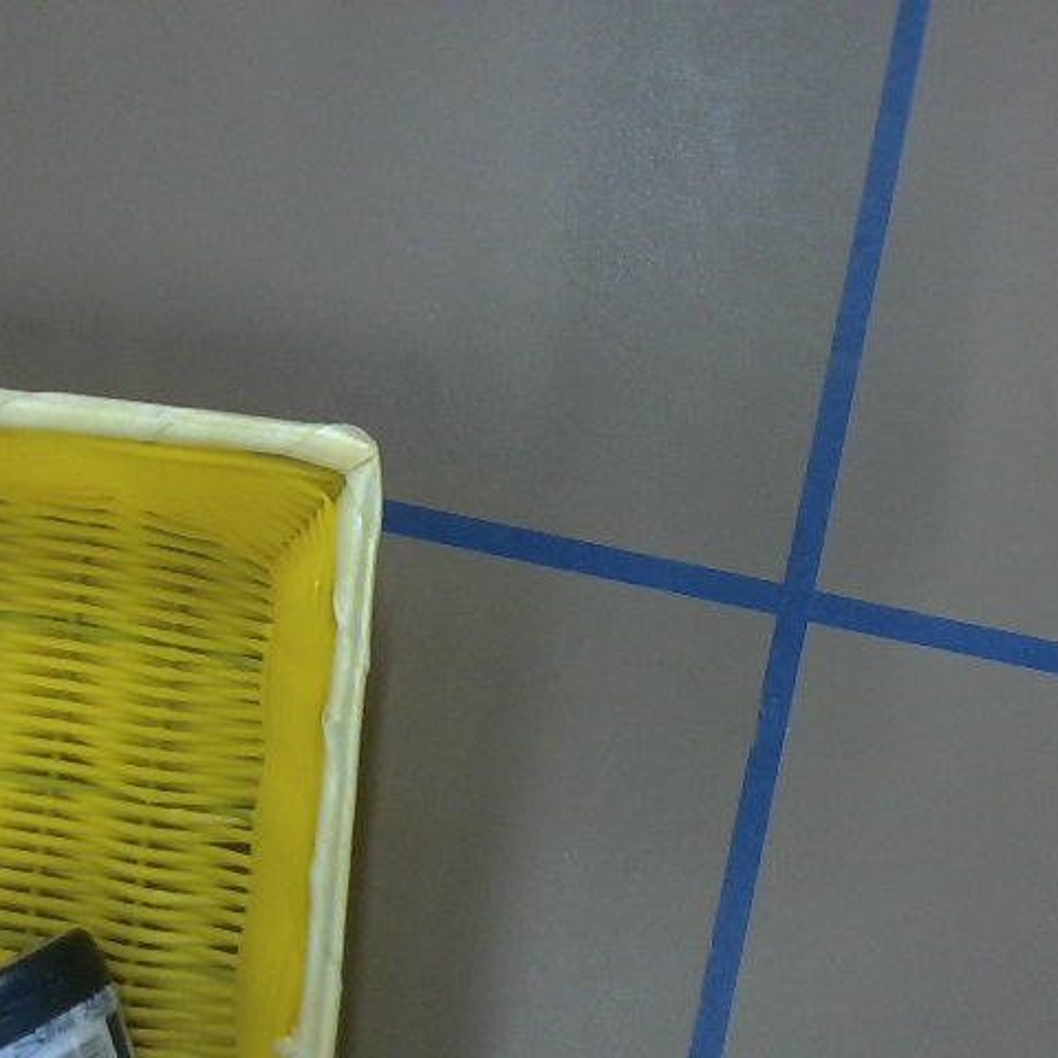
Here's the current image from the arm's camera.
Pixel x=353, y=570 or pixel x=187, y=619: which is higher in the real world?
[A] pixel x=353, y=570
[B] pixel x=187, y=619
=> [A]
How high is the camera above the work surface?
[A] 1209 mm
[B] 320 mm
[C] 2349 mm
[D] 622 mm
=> [B]
